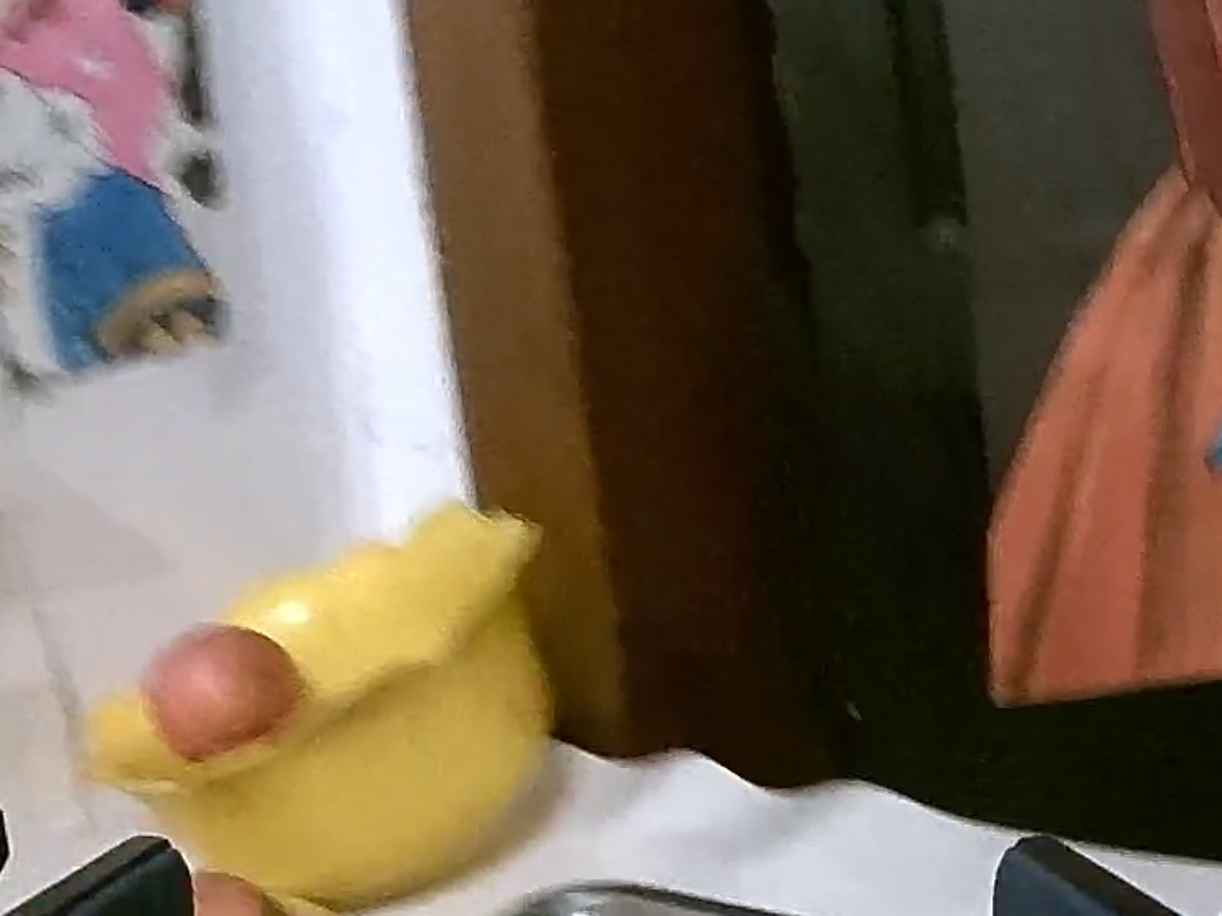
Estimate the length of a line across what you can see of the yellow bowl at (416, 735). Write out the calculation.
True span ≈ 16.3 cm
Edge pixels: (161, 819), (536, 653)
Apparent span = √((536 - 161)² + (819 - 653)²) = 410 px
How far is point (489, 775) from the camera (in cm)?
47.7
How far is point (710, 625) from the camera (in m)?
0.705
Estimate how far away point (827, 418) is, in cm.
77.4
